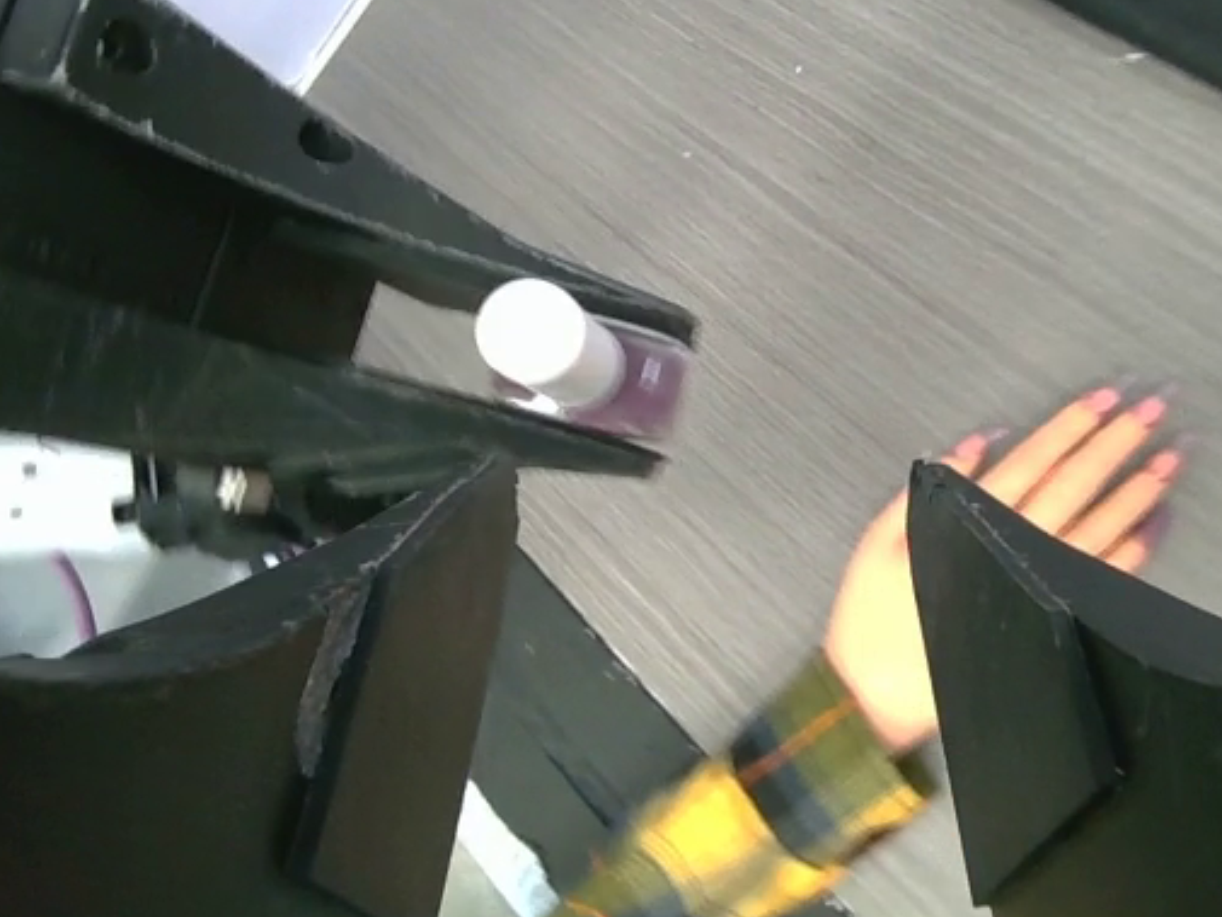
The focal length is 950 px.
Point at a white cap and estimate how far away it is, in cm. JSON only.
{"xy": [538, 337], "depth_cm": 14.2}
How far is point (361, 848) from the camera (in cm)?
8.9
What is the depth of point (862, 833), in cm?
37.6
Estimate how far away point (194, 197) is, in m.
0.17
